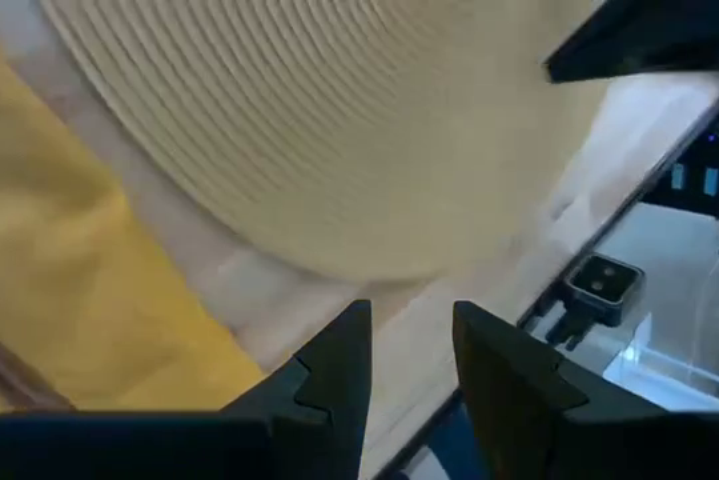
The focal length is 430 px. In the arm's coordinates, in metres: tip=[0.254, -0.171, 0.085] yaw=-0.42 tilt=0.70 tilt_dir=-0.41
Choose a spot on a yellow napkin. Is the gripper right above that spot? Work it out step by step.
Yellow napkin: at (33, 267)
Where the gripper would land: (247, 231)
Error right in the image ≈ -0.071 m
Error up in the image ≈ 0.003 m
Image right, in the arm's axes = (cos(yaw), sin(yaw)) = (cos(-0.42), sin(-0.42)) = (0.913, -0.408)
Image up, in the arm's axes = (-sin(yaw), cos(yaw)) = (0.408, 0.913)
Move = error right × image right + error up × image up = -0.071 × (0.913, -0.408) + 0.003 × (0.408, 0.913) = (-0.064, 0.032) m
Target = tip + move = (0.254, -0.171) + (-0.064, 0.032) = (0.190, -0.139) m
Distance to move = √((-0.064)² + 0.032²) = 0.072 m
Lined up (within 0.02 m)? 0.072 ≥ 0.02, so no
